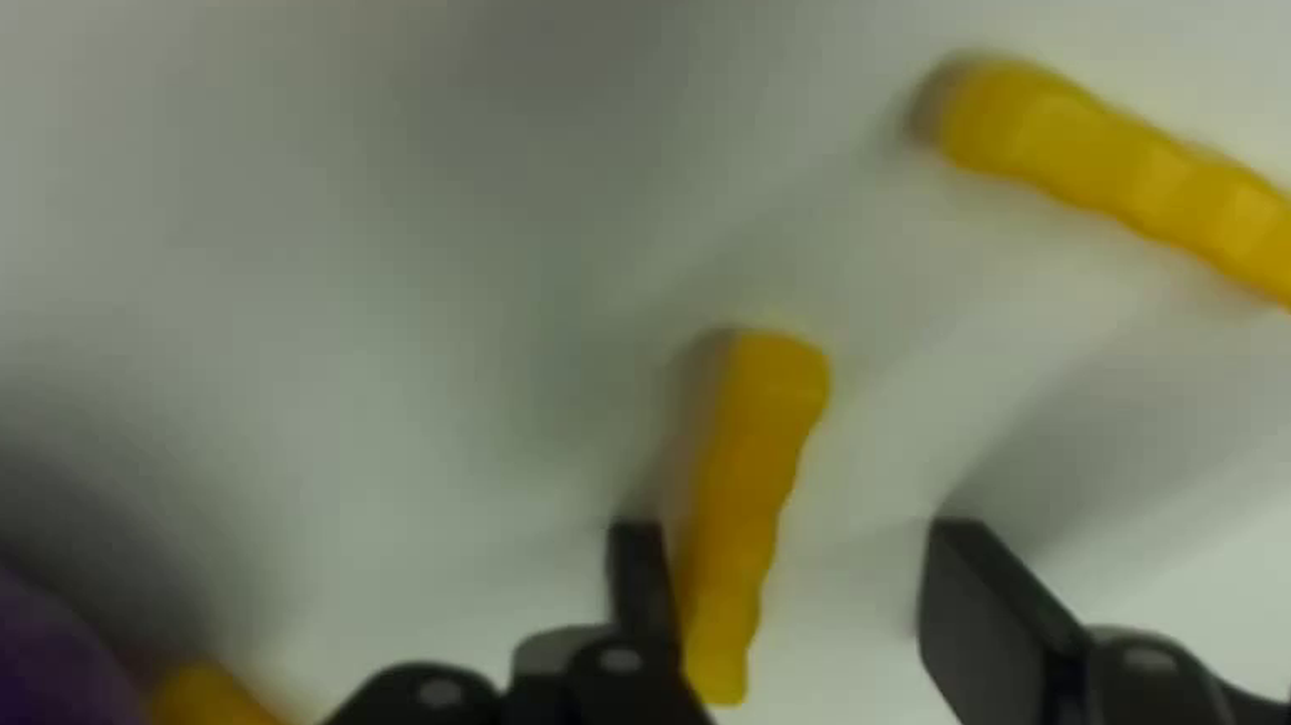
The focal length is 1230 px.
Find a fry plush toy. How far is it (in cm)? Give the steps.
Location: (752, 501)
Edge pixels: (687, 502), (778, 527)
Apparent size = sqrt((778 - 687)^2 + (527 - 502)^2) = 94 px
True size: about 1.3 cm
Depth = focal length * true size / apparent size = 1230 * 1.3 / 94 = 17.0 cm
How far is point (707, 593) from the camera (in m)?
0.17
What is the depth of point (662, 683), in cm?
12.3
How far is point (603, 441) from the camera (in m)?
0.17
